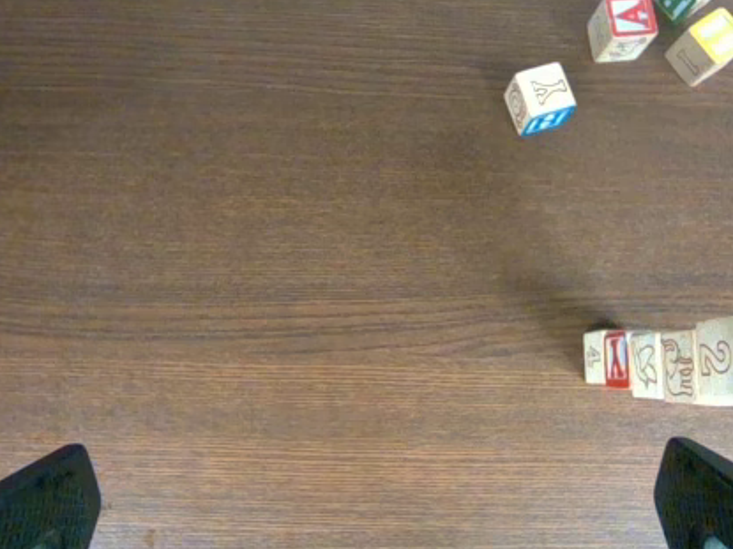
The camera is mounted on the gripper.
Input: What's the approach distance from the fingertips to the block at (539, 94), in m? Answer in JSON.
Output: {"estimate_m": 0.291}
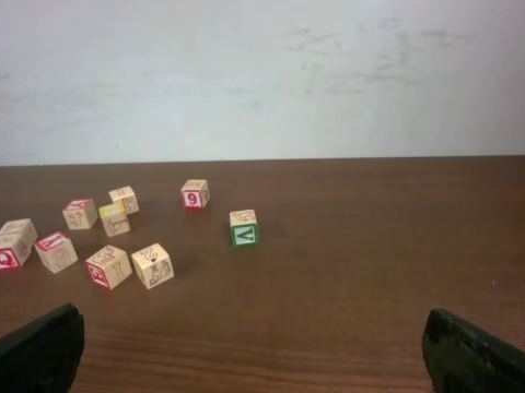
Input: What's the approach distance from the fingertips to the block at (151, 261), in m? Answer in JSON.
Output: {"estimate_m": 0.222}
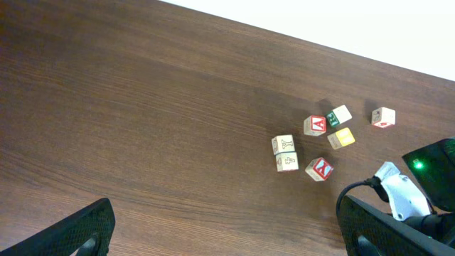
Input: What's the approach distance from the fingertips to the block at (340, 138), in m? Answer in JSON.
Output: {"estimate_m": 0.311}
